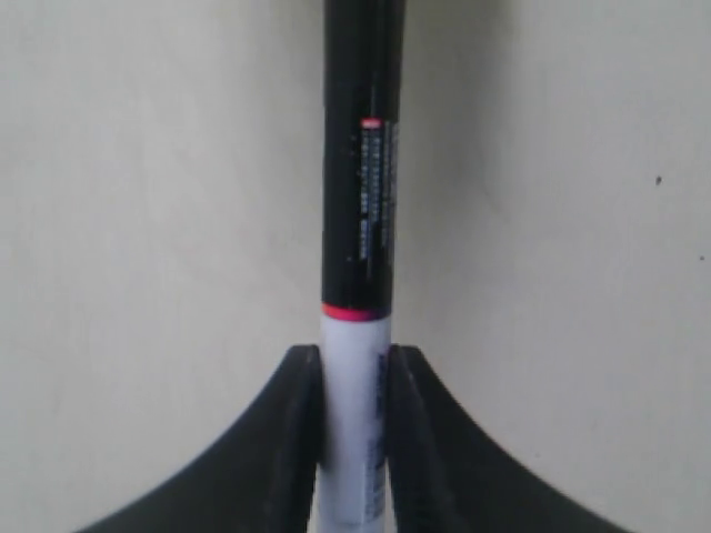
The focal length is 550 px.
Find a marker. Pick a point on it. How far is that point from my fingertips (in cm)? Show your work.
Where the fingertips would meet: at (361, 387), depth: about 12.0 cm
Marker: at (361, 167), depth: about 9.4 cm
Forward = object depth - fingertip depth = 9.4 - 12.0 = -2.6 cm
Right of the fingertips: about 0.0 cm
Down from the fingertips: about -4.5 cm
Total distance = sqrt(forward^2 + right^2 + down^2) = sqrt((-2.6)^2 + 0.0^2 + (-4.5)^2) = 5.2 cm
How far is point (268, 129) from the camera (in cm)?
15.5
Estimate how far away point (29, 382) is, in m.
0.22
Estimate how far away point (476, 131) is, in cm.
13.8
